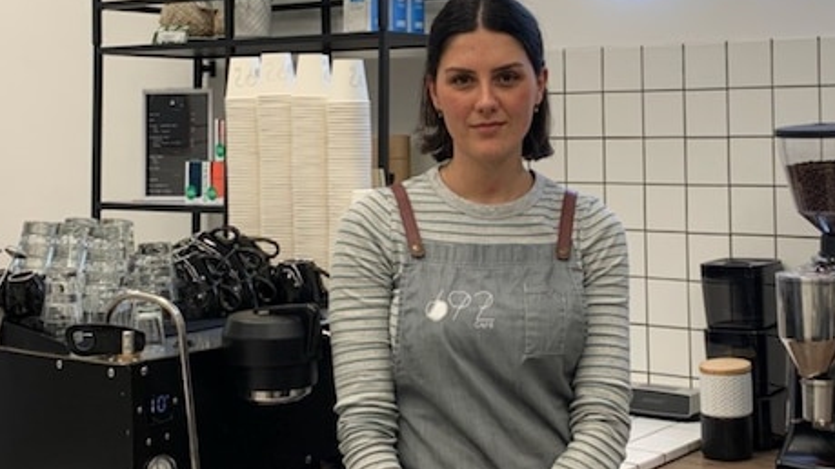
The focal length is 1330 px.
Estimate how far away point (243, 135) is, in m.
2.488
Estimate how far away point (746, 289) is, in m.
2.590
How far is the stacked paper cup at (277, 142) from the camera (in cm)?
245.3
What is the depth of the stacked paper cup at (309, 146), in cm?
241.6
